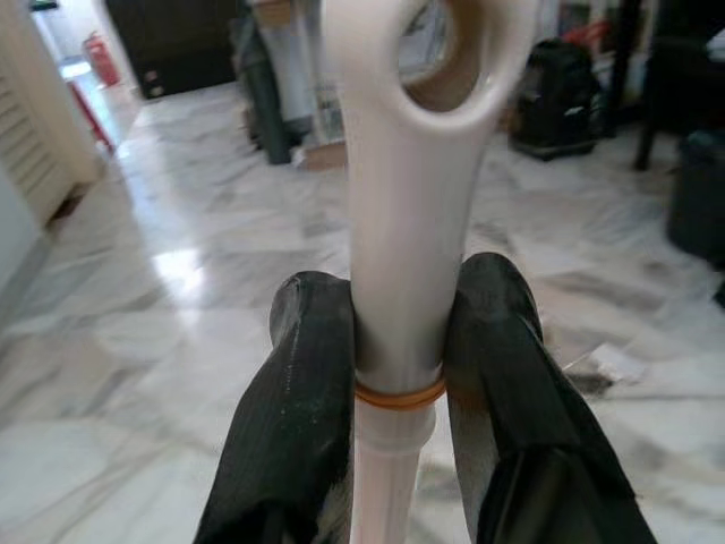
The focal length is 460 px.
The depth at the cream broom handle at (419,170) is 6.5 centimeters.
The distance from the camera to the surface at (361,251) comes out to 7.7 centimeters.
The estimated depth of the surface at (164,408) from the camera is 104.9 centimeters.
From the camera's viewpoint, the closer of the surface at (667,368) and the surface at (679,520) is the surface at (679,520).
